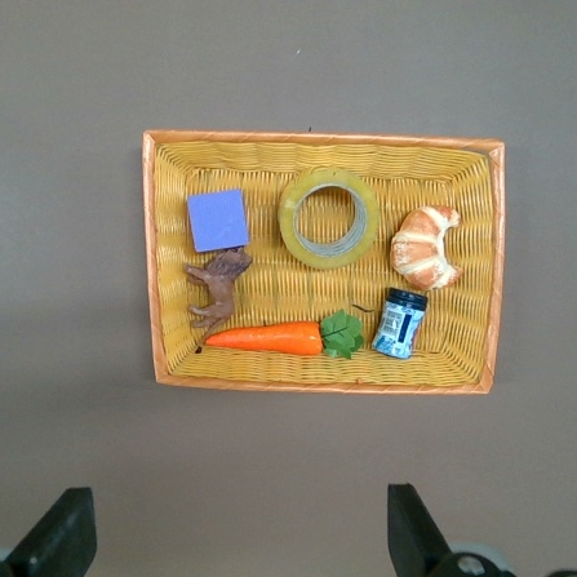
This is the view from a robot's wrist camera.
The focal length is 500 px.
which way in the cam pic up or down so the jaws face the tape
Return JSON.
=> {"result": "up"}
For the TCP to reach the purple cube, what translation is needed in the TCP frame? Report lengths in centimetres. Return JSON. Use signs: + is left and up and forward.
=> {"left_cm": 5.0, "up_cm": 12.1, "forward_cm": 39.5}
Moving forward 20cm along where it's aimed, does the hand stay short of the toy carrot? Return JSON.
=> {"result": true}
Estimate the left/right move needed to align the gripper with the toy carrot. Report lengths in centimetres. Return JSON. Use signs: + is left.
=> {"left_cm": -8.9}
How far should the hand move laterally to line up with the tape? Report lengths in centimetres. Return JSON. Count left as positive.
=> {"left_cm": -8.3}
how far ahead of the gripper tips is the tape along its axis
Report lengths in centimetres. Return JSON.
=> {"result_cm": 43.3}
